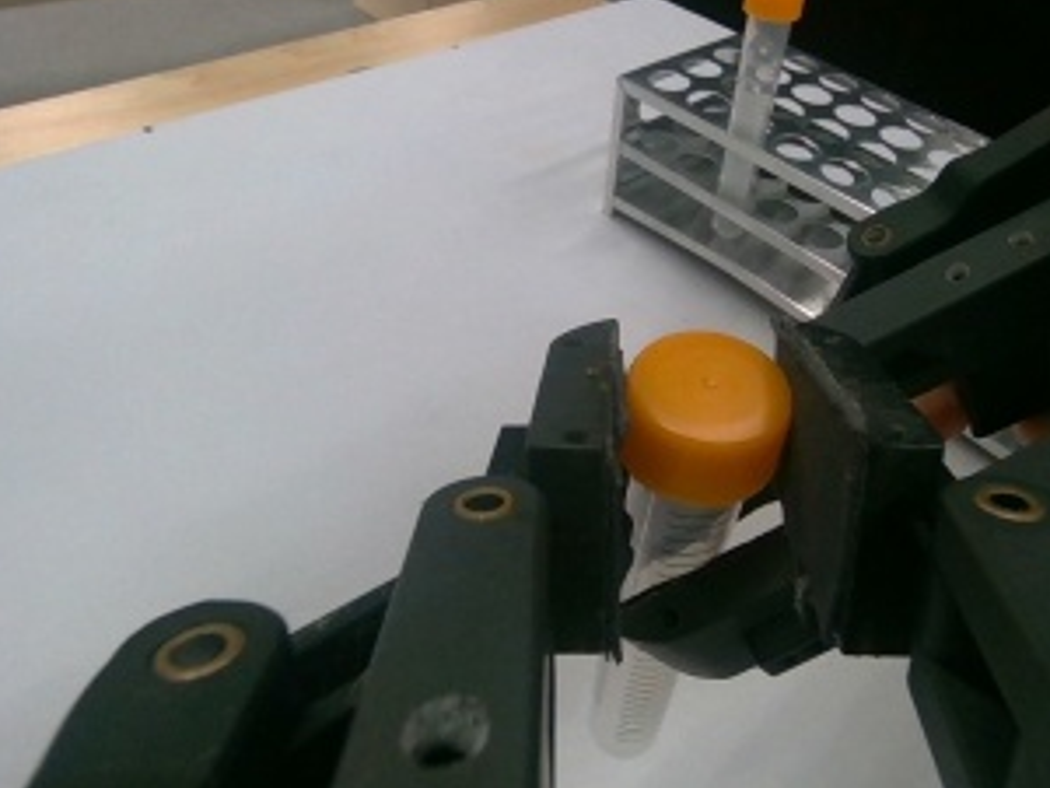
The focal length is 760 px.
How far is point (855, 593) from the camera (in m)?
0.080
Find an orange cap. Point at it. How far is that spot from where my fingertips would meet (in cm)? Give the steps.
Where the fingertips would meet: at (687, 388), depth ≈ 11.2 cm
Orange cap: at (705, 383), depth ≈ 9.6 cm
Ahead = object depth − fingertip depth = 9.6 − 11.2 = -1.6 cm
Right of the fingertips ≈ 0.1 cm
Down from the fingertips ≈ -0.1 cm
Total distance = √(ahead² + right² + down²) = √((-1.6)² + 0.1² + (-0.1)²) = 1.6 cm
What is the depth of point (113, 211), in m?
0.344
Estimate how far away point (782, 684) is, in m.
0.226
